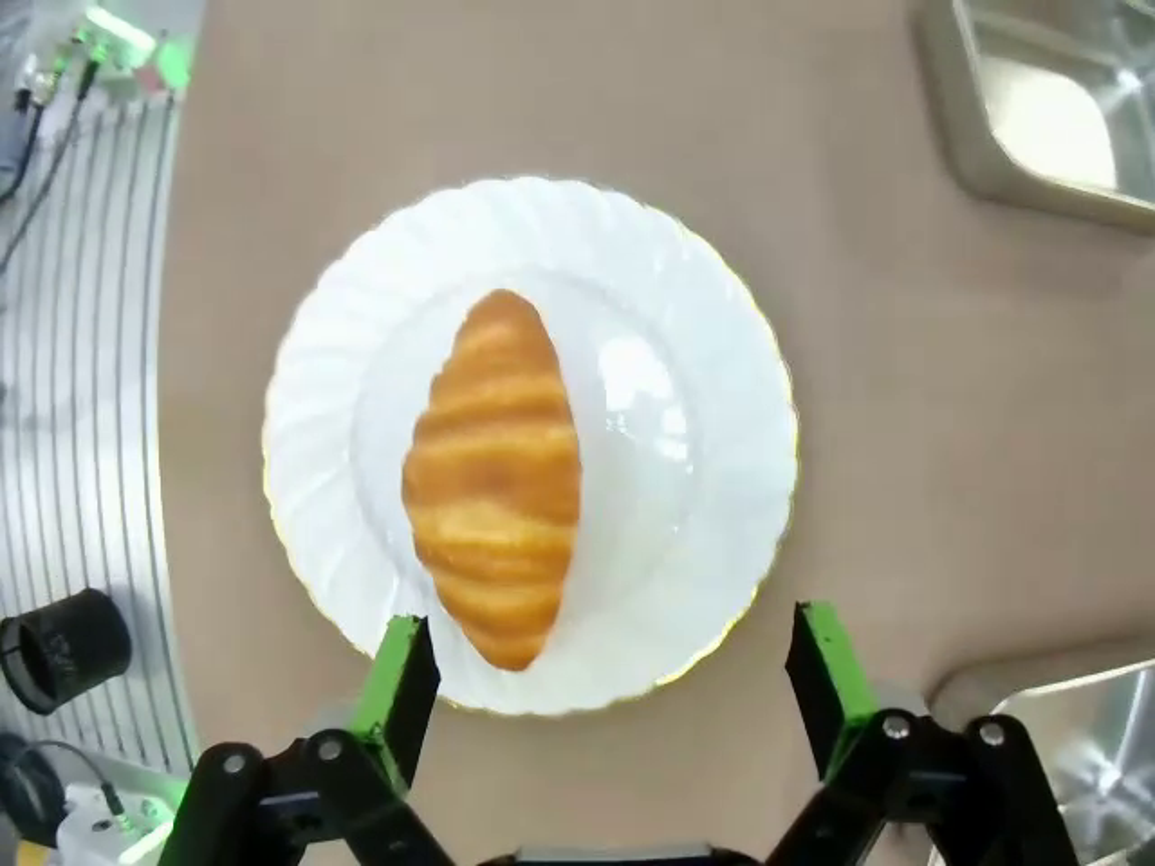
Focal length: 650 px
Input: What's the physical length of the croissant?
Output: 14 centimetres
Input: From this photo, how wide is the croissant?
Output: 7 centimetres
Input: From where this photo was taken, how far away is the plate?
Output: 25 centimetres
